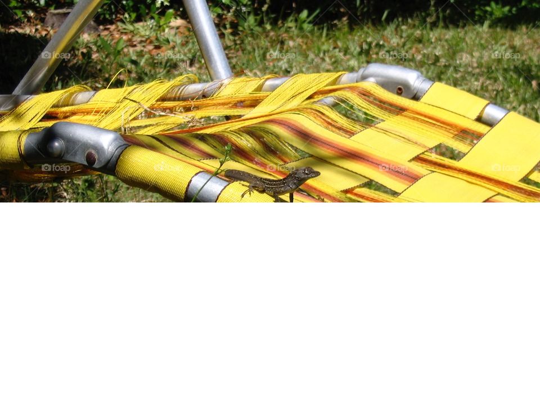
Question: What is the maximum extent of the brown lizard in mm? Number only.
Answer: 74

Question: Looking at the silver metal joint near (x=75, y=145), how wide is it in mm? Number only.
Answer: 29

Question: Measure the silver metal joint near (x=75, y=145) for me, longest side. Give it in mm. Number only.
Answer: 78

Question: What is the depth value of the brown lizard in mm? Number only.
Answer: 872

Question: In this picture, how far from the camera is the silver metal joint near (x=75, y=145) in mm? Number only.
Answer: 876

